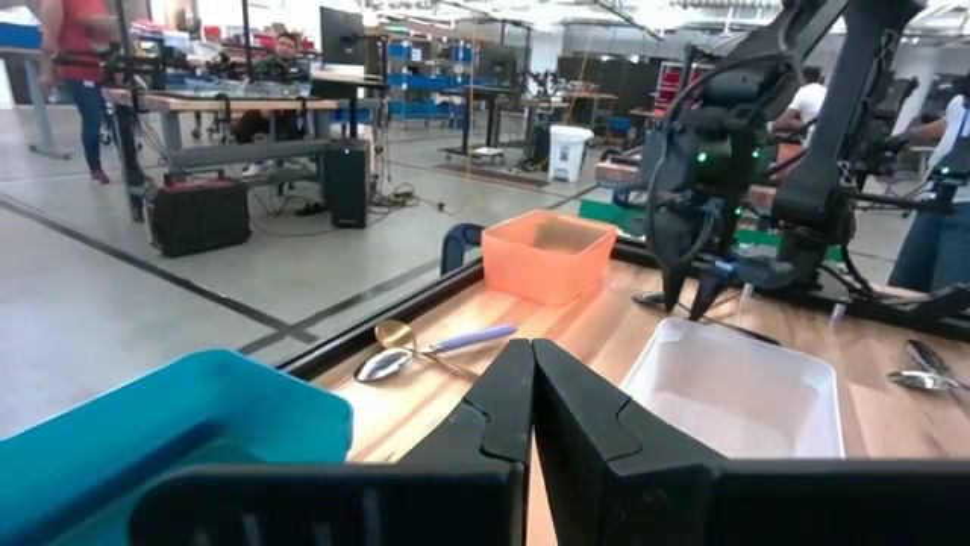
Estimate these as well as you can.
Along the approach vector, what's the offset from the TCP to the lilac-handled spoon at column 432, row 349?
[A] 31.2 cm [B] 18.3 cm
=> A
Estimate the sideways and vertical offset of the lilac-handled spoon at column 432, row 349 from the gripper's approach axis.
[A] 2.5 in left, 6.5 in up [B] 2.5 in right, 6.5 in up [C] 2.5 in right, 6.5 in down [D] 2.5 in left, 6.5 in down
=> D
